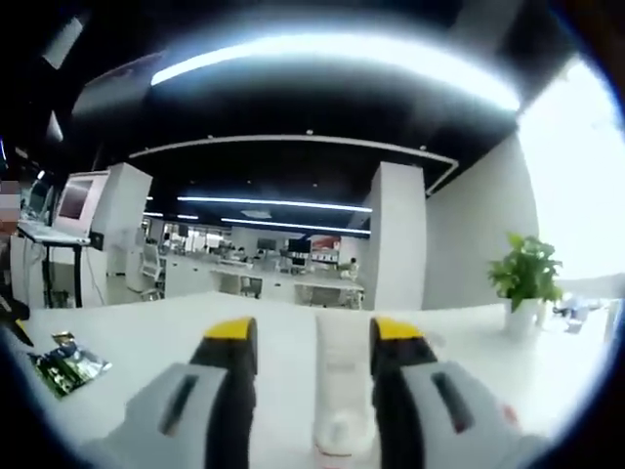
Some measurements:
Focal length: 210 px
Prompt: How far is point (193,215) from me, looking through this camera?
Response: 4.86 m

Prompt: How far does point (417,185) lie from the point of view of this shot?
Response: 2.81 m

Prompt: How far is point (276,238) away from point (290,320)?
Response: 4.42 m

